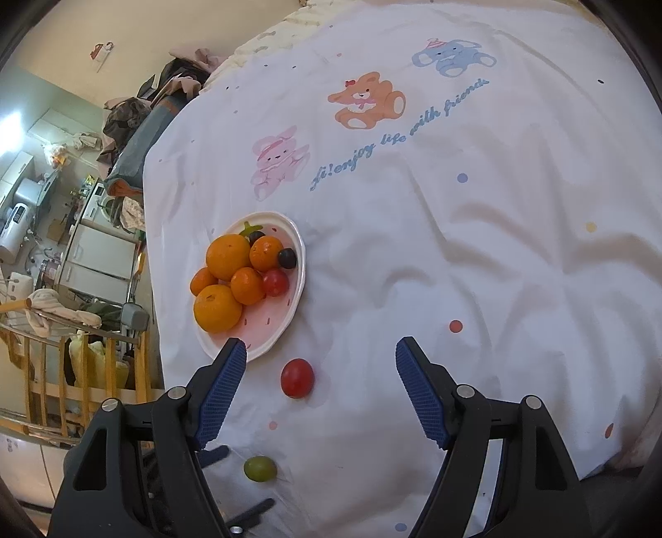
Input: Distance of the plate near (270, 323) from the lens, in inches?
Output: 11.2 inches.
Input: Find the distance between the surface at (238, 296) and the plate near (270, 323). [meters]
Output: 0.048 meters.
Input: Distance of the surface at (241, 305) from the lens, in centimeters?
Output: 30.1 centimeters.
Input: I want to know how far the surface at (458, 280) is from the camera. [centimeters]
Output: 18.3 centimeters.
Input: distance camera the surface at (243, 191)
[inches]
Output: 15.2 inches.
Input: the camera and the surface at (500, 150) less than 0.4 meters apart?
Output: Yes.
